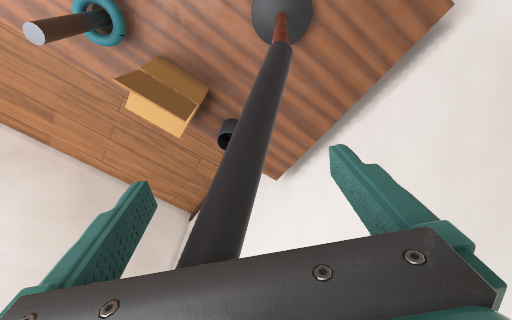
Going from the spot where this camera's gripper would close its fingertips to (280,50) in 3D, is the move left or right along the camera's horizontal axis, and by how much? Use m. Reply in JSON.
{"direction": "right", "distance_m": 0.034}

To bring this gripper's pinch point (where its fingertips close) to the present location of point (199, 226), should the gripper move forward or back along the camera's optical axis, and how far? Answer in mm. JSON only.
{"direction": "back", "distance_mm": 31}

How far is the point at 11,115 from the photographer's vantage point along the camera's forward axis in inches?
68.47

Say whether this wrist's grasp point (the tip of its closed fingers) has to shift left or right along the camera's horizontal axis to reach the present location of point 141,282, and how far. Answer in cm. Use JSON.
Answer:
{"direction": "left", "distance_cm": 1.9}

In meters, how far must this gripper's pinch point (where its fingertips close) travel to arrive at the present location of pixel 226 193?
0.02

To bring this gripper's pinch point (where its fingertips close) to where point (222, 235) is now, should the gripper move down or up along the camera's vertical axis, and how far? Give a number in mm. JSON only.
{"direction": "down", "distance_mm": 25}

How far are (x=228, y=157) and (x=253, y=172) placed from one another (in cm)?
1.8

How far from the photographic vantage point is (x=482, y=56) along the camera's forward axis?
1.496 ft

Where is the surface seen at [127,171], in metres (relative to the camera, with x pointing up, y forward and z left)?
(-0.092, 1.965, 1.028)

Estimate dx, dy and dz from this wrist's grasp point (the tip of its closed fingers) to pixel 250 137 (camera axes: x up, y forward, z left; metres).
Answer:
(0.025, 0.008, -0.006)

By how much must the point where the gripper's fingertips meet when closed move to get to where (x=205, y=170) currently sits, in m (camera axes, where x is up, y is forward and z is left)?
(-0.070, 1.734, 0.378)

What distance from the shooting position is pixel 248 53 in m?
0.61

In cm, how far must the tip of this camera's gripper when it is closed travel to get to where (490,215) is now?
36.6

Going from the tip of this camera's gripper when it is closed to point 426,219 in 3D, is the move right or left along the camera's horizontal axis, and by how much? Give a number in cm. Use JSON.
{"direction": "right", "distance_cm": 6.6}

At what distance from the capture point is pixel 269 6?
53.0 centimetres

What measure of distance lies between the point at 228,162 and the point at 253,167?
0.01m

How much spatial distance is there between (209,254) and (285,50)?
21.1 centimetres

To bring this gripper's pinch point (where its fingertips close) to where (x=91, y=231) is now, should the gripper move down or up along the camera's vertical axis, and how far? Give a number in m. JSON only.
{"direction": "down", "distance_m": 0.021}

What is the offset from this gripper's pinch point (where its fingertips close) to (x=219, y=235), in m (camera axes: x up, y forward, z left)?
(-0.025, -0.036, 0.007)

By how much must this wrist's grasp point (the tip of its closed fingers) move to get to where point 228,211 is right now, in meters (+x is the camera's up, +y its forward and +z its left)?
(-0.015, -0.027, 0.004)
